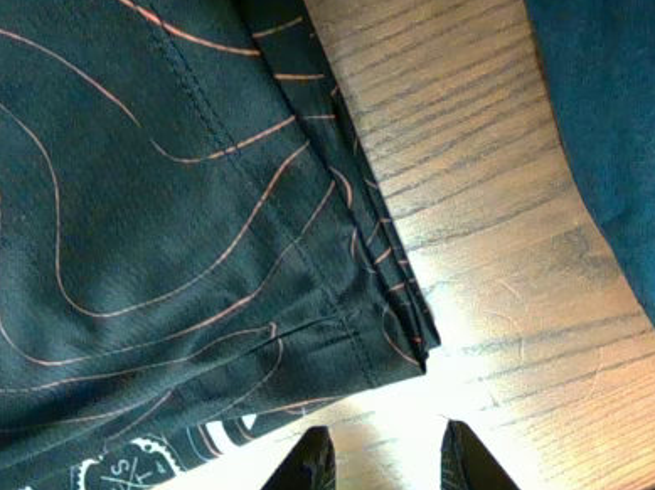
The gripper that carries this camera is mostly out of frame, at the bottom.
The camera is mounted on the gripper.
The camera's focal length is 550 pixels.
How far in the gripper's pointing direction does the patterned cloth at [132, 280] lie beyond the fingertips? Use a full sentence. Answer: For the fingertips to be even with the patterned cloth at [132, 280], the arm must advance 8.0 centimetres.
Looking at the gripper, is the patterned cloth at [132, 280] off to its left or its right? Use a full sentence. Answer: To line up with the patterned cloth at [132, 280], the gripper must shift left.
